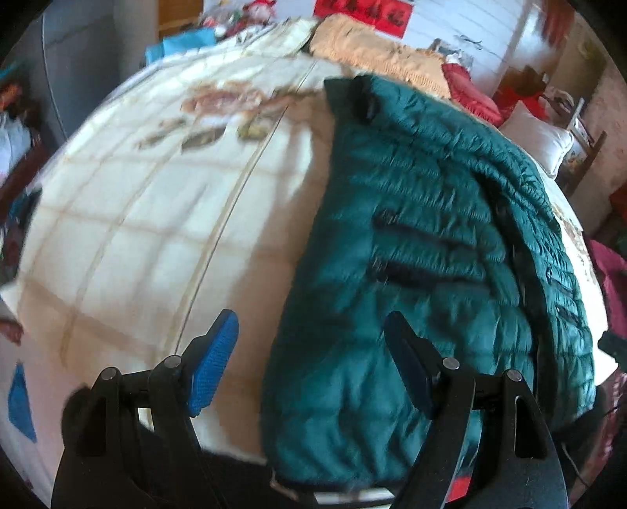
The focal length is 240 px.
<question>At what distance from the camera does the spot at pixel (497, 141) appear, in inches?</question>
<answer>9.3 in</answer>
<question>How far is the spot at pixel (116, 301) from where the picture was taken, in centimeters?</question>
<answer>14.1 cm</answer>
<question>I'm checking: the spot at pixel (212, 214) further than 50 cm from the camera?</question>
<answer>no</answer>
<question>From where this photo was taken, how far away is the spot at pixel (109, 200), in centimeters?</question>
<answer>19.0 cm</answer>
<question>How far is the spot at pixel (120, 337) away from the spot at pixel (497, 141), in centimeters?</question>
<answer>47.5 cm</answer>
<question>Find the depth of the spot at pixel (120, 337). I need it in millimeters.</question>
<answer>128 mm</answer>
